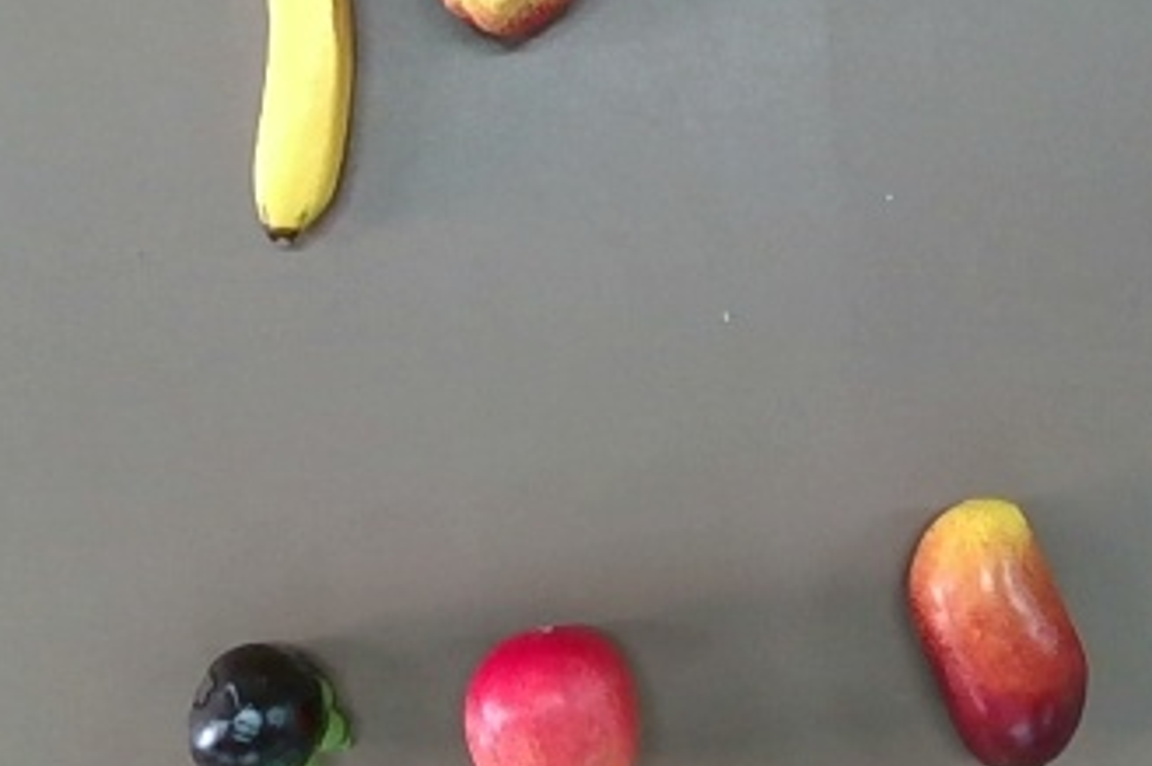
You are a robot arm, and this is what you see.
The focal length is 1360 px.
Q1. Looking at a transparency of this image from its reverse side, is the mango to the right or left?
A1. left

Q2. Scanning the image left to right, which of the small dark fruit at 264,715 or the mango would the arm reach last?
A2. the mango

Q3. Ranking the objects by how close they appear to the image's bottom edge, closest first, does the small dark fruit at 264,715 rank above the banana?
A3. yes

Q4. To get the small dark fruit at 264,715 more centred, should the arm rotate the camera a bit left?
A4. yes

